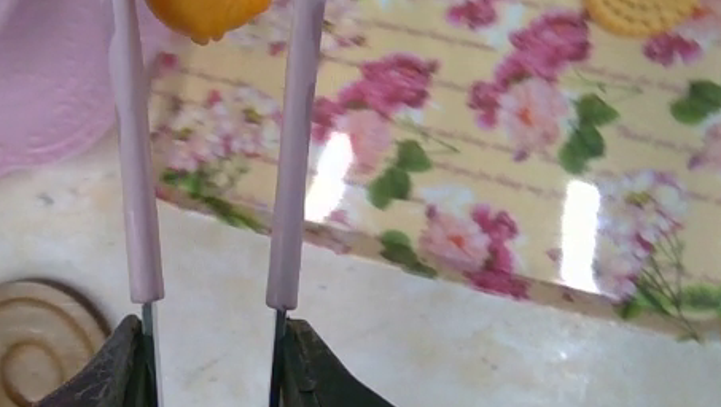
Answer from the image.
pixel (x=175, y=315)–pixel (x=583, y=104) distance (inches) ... 9.0
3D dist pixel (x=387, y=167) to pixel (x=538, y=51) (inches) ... 3.4
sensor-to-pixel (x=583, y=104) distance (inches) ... 13.3
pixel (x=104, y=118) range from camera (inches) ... 13.4
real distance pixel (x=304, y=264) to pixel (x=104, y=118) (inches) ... 5.0
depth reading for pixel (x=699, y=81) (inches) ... 13.2
